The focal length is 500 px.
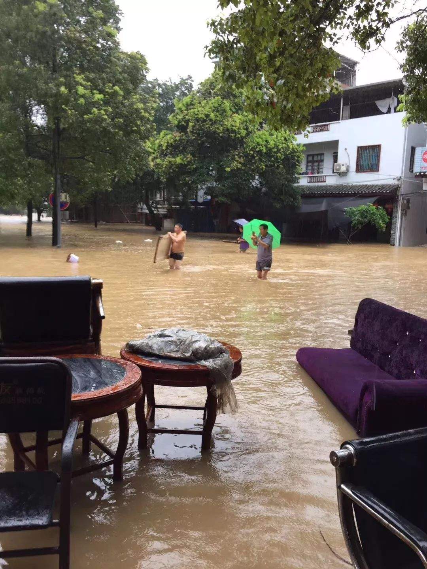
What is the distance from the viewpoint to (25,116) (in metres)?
20.4

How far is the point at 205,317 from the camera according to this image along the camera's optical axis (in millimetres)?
8664

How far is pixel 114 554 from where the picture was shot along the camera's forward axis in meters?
2.65

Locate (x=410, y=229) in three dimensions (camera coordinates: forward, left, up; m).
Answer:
(29.67, -11.60, 3.23)

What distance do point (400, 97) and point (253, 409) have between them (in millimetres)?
8579

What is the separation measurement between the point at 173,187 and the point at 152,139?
9772 mm

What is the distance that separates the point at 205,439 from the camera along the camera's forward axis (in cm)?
382

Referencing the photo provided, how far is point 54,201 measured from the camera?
21.1m

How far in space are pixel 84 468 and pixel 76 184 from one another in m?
22.6

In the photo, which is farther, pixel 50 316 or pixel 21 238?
pixel 21 238

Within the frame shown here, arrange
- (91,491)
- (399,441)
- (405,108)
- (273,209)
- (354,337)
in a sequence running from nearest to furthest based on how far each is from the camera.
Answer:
(399,441)
(91,491)
(354,337)
(405,108)
(273,209)

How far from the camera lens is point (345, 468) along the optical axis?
1935 mm

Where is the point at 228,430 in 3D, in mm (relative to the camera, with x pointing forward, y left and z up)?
(4238, -125, -1231)

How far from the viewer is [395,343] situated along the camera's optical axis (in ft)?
15.4

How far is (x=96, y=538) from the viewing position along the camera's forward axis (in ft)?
9.07

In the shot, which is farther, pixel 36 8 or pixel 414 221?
pixel 414 221

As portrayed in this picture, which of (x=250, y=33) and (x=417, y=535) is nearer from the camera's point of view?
(x=417, y=535)

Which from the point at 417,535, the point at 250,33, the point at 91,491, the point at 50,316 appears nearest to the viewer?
the point at 417,535

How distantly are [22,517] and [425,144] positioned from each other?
3069 centimetres

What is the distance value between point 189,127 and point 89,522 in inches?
1091

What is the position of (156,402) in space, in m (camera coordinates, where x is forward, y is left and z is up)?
(4.82, 0.55, -1.13)

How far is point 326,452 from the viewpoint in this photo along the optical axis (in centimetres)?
390

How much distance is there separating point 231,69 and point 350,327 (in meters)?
4.51
